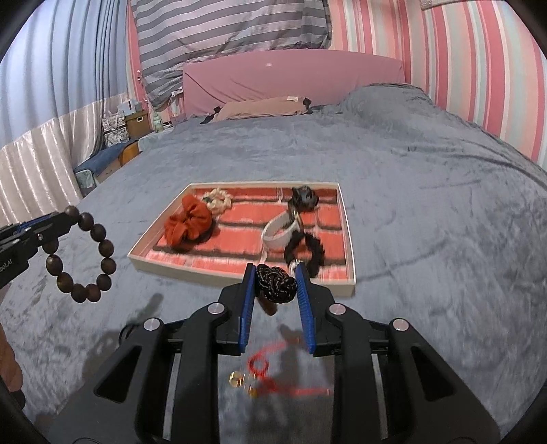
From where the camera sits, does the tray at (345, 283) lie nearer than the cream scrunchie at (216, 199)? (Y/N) Y
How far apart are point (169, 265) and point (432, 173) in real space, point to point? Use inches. It comes to 24.4 inches.
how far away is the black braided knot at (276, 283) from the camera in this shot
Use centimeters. 11.1 centimeters.
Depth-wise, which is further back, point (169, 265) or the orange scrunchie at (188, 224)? Probably the orange scrunchie at (188, 224).
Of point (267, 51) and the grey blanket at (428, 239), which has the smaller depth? the grey blanket at (428, 239)
